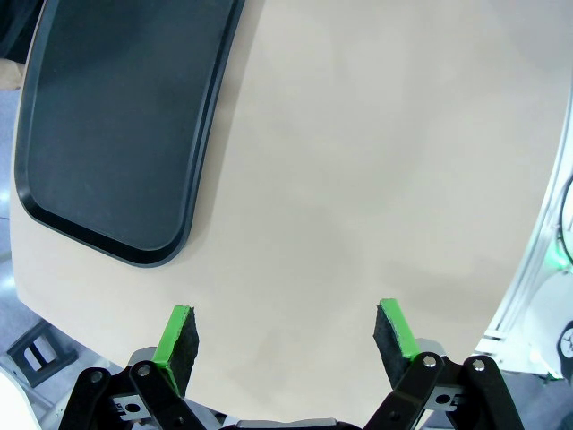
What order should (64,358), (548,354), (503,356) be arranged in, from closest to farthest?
(548,354), (503,356), (64,358)

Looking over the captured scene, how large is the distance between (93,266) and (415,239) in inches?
13.29

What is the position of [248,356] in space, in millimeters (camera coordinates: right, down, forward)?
(-39, 140, 315)

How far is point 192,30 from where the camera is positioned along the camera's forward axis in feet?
0.804

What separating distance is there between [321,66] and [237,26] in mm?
82

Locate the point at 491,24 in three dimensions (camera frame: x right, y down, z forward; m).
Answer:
(0.180, -0.172, 0.206)

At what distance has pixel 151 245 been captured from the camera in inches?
11.74

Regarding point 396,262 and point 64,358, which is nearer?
point 396,262

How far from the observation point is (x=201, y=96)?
258 millimetres

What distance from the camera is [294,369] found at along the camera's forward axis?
31.1 centimetres

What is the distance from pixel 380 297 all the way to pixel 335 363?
85 mm

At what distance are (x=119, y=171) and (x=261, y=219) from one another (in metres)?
0.150

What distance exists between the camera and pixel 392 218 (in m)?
0.261

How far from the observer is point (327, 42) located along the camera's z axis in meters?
0.236

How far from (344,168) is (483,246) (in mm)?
146

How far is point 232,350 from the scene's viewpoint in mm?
317

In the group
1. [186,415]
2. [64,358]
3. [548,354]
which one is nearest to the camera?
[186,415]

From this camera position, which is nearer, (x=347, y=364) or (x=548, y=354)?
(x=347, y=364)

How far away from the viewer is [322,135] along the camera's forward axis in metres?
0.255

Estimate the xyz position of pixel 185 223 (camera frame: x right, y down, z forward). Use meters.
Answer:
(-0.089, 0.003, 0.281)

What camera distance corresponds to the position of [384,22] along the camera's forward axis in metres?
0.224

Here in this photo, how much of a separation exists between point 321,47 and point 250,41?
0.199 feet

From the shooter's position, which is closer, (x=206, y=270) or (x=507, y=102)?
(x=507, y=102)
